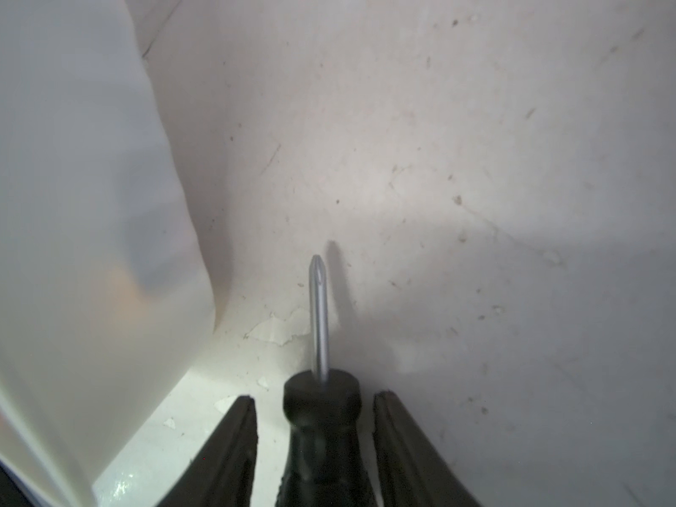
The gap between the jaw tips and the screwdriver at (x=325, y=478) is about 0.7 inches.
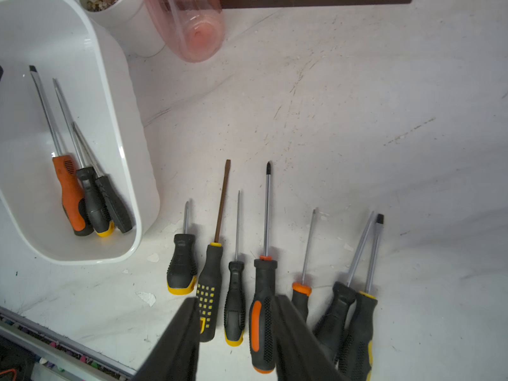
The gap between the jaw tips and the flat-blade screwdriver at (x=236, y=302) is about 5.6 inches.
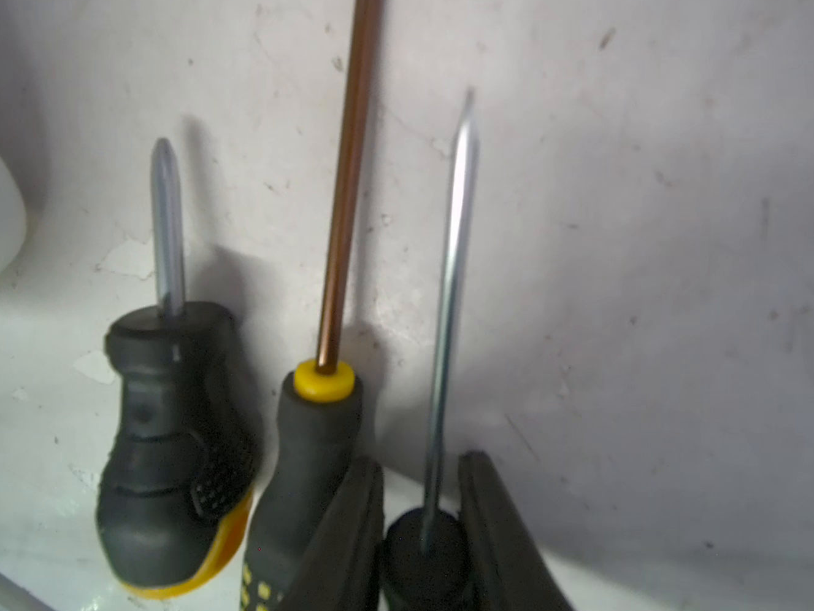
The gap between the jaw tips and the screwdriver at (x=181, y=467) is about 2.1 inches.
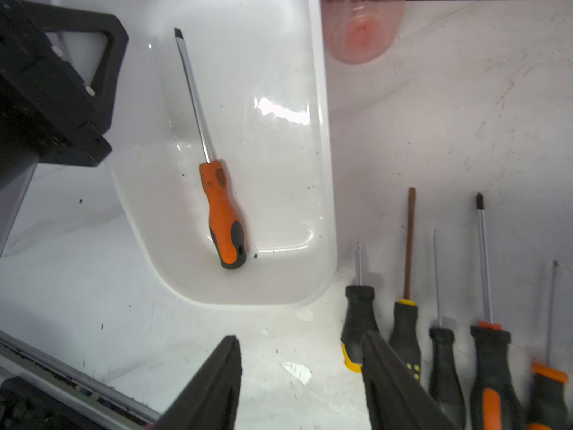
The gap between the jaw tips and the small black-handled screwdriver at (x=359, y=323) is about 4.6 inches.
